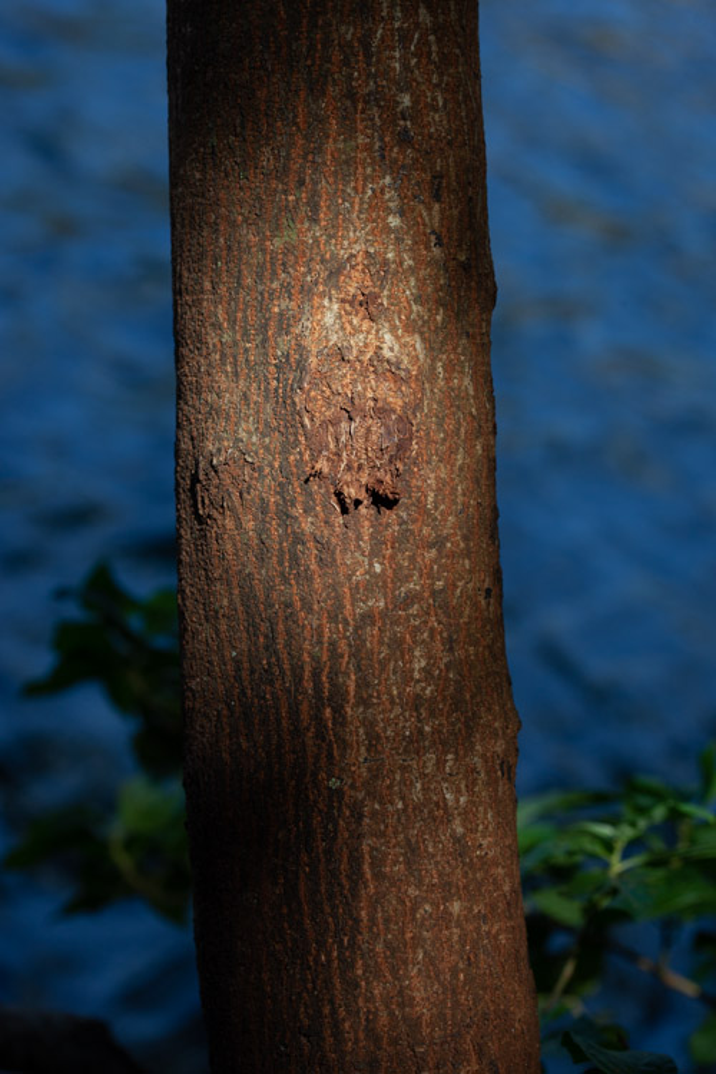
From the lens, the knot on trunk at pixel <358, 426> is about 78.2cm away.
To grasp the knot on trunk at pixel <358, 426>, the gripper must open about 5.2cm.
